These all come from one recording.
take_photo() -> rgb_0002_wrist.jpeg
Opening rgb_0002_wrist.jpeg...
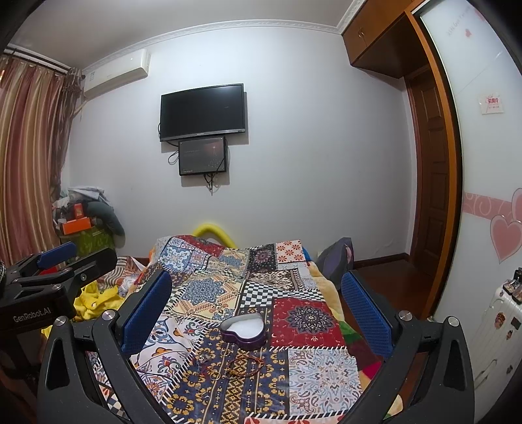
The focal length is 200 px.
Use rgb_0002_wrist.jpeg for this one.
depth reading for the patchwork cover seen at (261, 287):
59.8 centimeters
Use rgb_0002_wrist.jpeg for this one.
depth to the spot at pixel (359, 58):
123.6 centimeters
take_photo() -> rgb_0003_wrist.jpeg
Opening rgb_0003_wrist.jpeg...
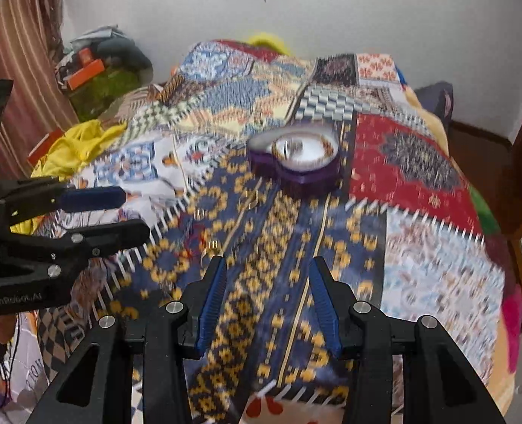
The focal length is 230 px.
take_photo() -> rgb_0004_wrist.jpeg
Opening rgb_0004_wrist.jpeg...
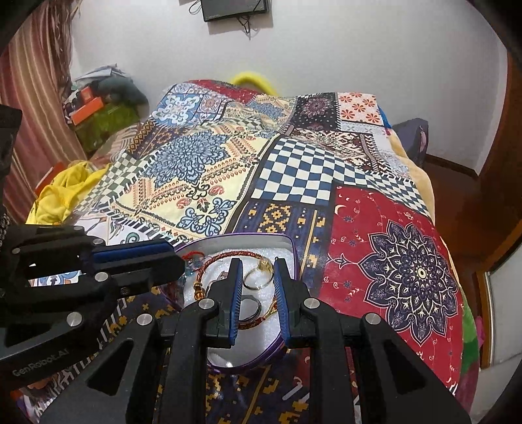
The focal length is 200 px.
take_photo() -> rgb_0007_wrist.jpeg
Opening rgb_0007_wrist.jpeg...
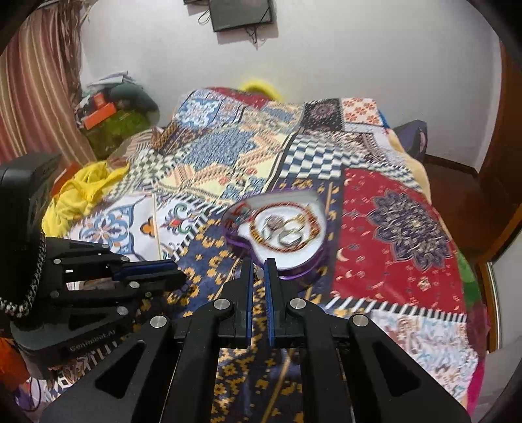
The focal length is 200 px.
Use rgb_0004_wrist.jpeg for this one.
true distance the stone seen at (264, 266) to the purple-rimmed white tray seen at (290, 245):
2.4 centimeters
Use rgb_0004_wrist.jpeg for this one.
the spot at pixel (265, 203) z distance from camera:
20.9 centimeters
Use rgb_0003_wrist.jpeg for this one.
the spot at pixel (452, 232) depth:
15.3 centimeters
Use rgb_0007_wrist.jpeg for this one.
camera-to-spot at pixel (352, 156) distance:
29.8 centimeters
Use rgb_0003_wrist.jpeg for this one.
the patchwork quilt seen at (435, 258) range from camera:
13.7 centimeters
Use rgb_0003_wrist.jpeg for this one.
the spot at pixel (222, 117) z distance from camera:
32.2 centimeters
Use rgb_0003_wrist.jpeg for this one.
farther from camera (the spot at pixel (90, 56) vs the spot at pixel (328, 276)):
the spot at pixel (90, 56)
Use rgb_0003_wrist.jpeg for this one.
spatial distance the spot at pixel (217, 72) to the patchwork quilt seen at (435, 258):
66.3 centimeters
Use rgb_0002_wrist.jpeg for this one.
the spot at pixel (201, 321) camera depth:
43.9 centimeters
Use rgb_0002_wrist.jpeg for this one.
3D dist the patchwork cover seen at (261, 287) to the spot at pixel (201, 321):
22.3 centimeters
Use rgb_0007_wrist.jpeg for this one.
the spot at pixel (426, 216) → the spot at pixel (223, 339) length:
25.7 centimeters
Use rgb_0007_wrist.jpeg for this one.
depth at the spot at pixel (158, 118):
153.7 centimeters
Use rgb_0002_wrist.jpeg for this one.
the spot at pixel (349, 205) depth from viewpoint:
167.3 centimeters
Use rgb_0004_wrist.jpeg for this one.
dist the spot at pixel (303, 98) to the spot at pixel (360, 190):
54.4 centimeters
